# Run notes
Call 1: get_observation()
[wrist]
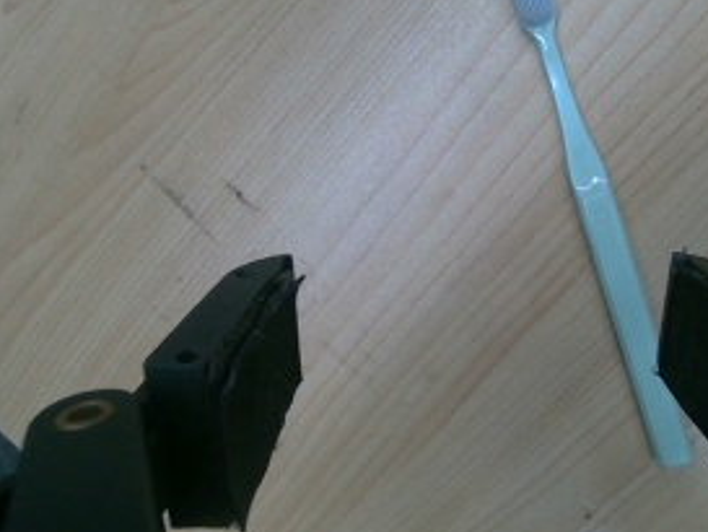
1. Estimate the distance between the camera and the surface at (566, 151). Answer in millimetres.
~184 mm
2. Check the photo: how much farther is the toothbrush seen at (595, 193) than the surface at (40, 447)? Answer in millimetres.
~114 mm
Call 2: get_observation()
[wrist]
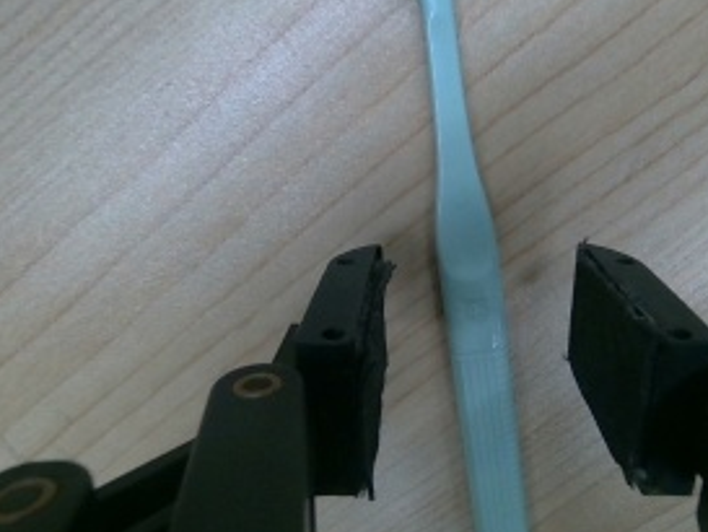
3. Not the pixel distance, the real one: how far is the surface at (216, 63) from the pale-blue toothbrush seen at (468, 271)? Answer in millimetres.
~65 mm
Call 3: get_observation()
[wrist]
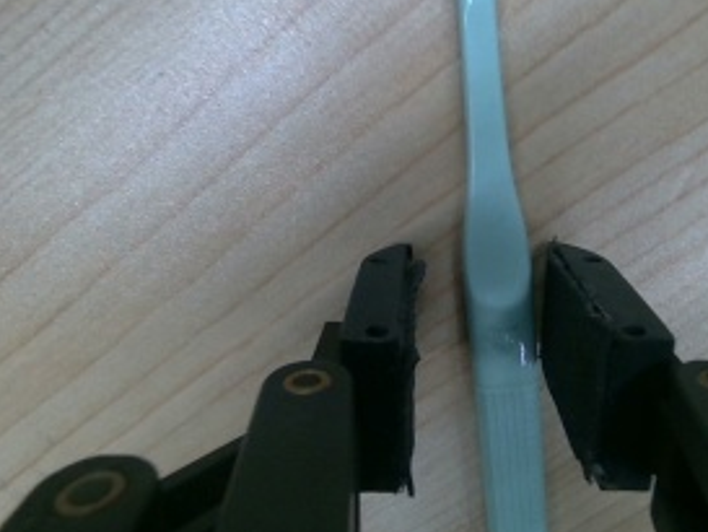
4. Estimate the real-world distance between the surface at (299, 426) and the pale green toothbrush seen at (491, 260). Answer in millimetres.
~49 mm
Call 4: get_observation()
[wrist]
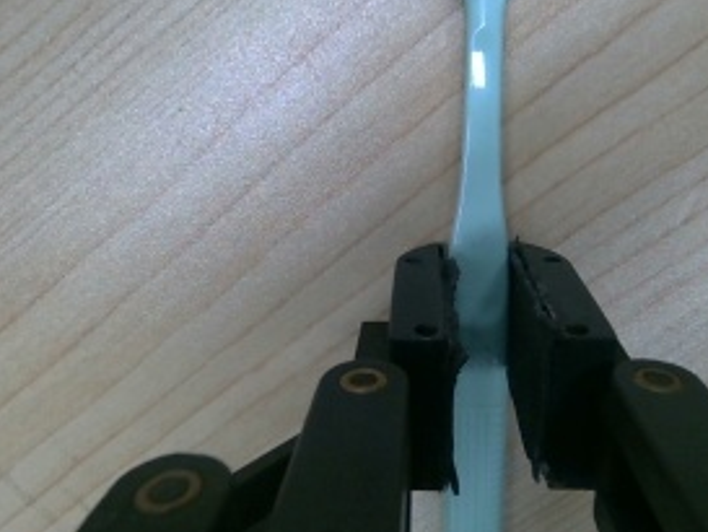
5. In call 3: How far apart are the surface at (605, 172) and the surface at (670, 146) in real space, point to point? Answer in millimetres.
~12 mm
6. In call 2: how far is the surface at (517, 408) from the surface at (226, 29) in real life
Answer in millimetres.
~101 mm
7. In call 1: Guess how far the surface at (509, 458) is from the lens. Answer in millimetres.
~214 mm
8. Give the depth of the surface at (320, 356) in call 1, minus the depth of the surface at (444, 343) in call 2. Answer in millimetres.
102 mm
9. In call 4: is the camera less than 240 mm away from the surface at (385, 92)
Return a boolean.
true
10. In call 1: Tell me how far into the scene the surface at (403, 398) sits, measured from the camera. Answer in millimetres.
~222 mm
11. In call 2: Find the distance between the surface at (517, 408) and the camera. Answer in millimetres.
~127 mm
